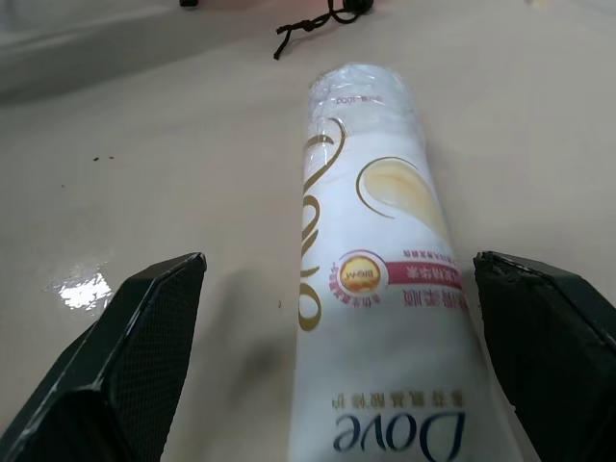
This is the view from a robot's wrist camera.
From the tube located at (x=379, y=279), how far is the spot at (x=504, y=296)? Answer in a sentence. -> From the tube located at (x=379, y=279) to the spot at (x=504, y=296) it is 2.8 cm.
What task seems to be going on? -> The gripper seems to be about to pick up a white Dove bottle or tube lying on the table.
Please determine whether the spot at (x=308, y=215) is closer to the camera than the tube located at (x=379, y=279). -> no
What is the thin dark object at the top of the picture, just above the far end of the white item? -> A knotted black cord
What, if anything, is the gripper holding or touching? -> Nothing clearly held; its open jaws are on either side of the white Dove item
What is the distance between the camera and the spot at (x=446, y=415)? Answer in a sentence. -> The distance between the lens and the spot at (x=446, y=415) is 7.3 cm.
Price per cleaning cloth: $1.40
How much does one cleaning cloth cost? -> One cleaning cloth costs $1.40.
